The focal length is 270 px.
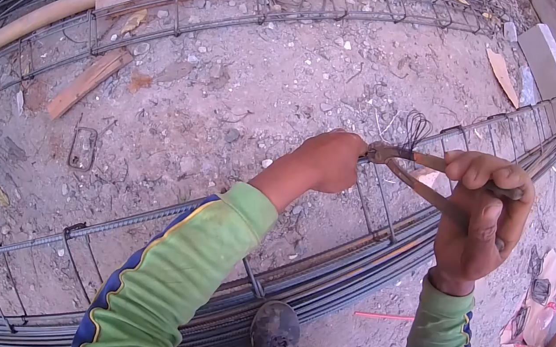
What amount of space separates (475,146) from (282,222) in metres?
0.68

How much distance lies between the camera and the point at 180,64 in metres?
0.58

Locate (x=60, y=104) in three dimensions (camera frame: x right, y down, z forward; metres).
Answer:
(-0.522, -0.158, 0.478)

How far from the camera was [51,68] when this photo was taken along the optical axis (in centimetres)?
49.1

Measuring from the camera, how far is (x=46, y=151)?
47.4 cm

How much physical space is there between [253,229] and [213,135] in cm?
37.1

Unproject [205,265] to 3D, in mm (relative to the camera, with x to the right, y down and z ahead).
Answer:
(-62, 80, 220)

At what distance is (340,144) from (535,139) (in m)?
1.20

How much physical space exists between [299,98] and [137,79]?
15.58 inches

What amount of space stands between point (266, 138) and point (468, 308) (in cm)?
50.2

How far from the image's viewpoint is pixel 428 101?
0.71m

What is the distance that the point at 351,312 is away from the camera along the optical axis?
57.0 centimetres

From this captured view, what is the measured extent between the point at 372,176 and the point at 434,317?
436mm

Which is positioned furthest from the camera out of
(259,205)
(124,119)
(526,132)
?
(526,132)

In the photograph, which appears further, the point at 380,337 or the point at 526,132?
the point at 526,132

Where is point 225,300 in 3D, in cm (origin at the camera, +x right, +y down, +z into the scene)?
(-9.4, 23.1, 44.6)

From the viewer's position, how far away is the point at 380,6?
704mm

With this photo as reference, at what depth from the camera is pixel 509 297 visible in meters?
0.69

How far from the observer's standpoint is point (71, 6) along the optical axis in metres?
0.46

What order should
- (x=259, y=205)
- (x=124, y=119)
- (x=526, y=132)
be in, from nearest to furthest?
(x=259, y=205) < (x=124, y=119) < (x=526, y=132)

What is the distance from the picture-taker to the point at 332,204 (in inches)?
24.26

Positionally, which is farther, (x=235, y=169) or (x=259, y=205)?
(x=235, y=169)
